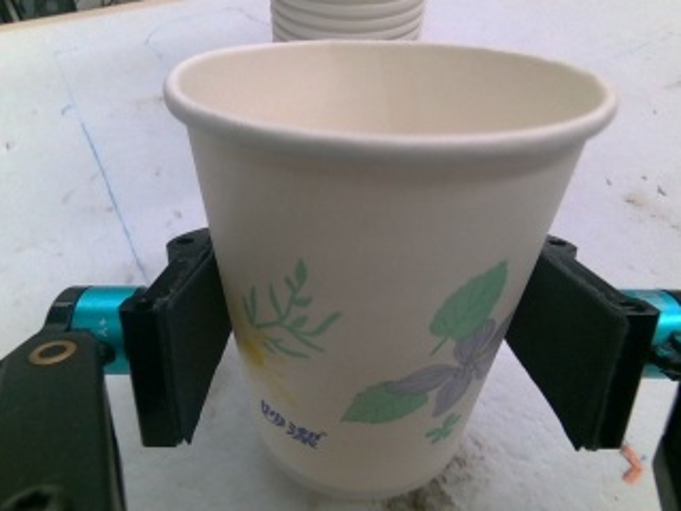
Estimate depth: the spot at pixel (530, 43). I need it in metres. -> About 0.289 meters.
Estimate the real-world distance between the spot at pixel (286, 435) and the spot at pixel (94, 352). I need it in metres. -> Roughly 0.041 meters.
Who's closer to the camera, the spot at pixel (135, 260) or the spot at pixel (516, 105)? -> The spot at pixel (516, 105) is closer to the camera.
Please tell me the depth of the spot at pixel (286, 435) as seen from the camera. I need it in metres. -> Maybe 0.088 meters.
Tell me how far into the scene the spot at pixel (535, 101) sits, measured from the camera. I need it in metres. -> Approximately 0.083 meters.
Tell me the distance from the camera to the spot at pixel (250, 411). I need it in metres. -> About 0.125 meters from the camera.
